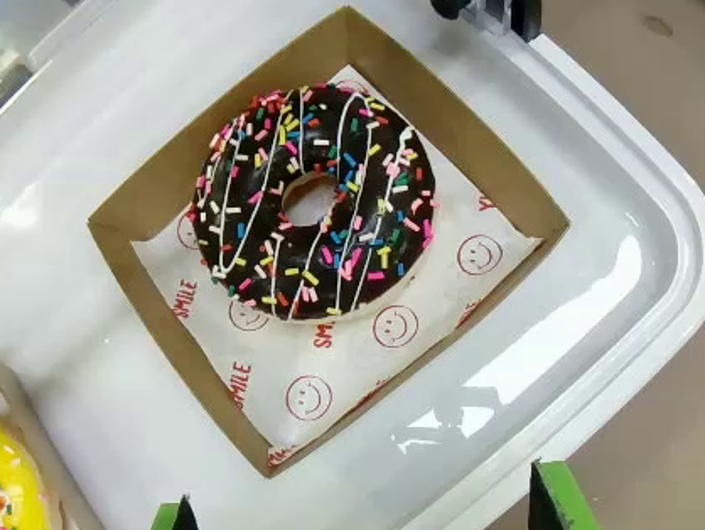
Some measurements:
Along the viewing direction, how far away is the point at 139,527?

9.4 inches

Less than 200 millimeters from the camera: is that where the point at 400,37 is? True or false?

false

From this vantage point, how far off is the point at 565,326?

8.9 inches

